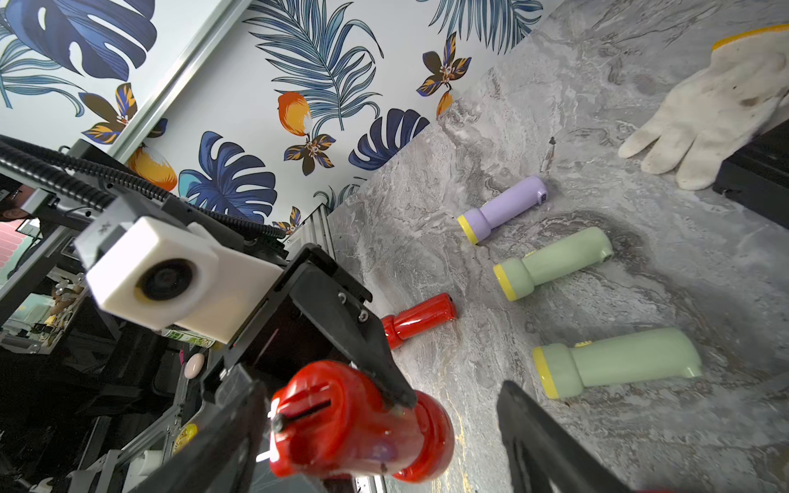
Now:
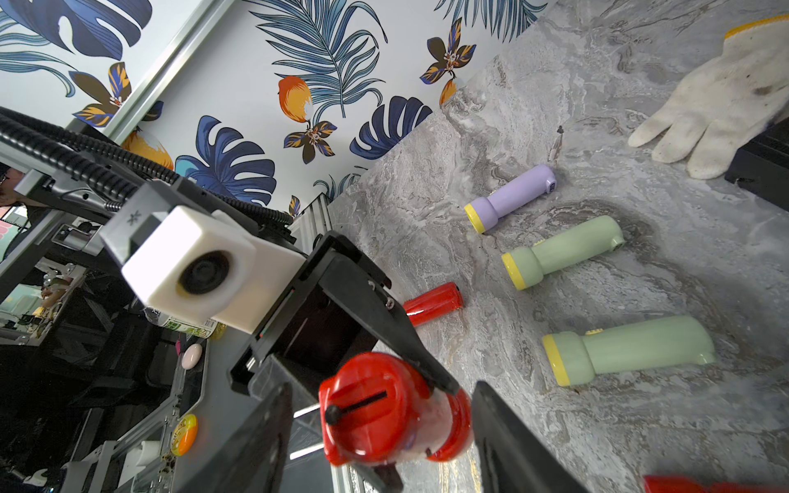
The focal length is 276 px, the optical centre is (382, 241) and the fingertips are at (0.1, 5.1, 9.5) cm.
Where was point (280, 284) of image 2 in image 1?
[255, 294]
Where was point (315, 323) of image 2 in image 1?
[287, 334]
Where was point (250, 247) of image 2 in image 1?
[213, 255]
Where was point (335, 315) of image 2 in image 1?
[308, 326]
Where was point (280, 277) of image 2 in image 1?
[254, 288]
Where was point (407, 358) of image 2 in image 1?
[363, 369]
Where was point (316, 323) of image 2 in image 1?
[288, 334]
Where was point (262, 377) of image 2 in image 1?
[228, 386]
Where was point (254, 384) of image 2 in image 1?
[221, 393]
